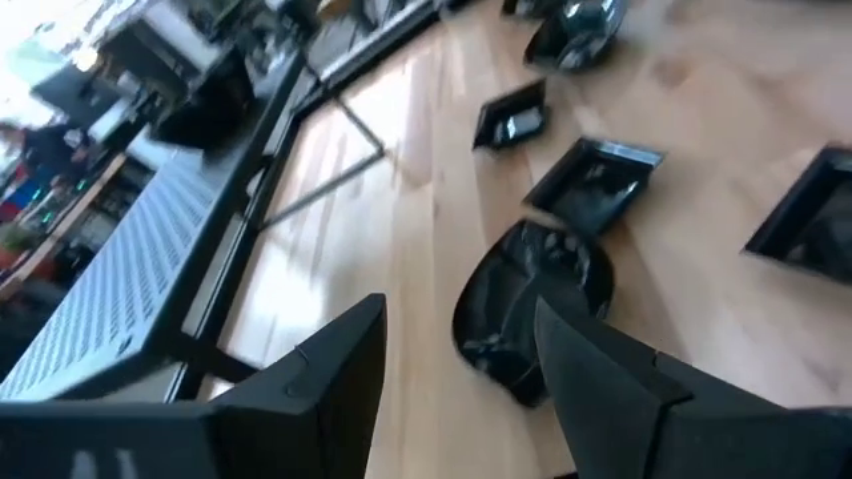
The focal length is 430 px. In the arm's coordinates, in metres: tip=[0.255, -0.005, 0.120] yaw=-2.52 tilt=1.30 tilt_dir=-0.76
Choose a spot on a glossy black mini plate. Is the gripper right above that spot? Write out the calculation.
Glossy black mini plate: pixel (590, 186)
Where the gripper would land: below the picture
Gap right in the picture ≈ 0.043 m
Gap up in the picture ≈ 0.160 m
Picture right, in the arm's axes = (cos(yaw), sin(yaw)) = (cos(-2.52), sin(-2.52)) = (-0.813, -0.582)
Picture up, in the arm's axes = (-sin(yaw), cos(yaw)) = (0.582, -0.813)
Move = gap right × picture right + gap up × picture up = 0.043 × (-0.813, -0.582) + 0.160 × (0.582, -0.813) = (0.058, -0.155) m
Goal = tip + move = (0.255, -0.005) + (0.058, -0.155) = (0.313, -0.160) m
Length of the move = √(0.058² + (-0.155)²) = 0.165 m
Lined up (within 0.02 m)? 0.165 ≥ 0.02, so no
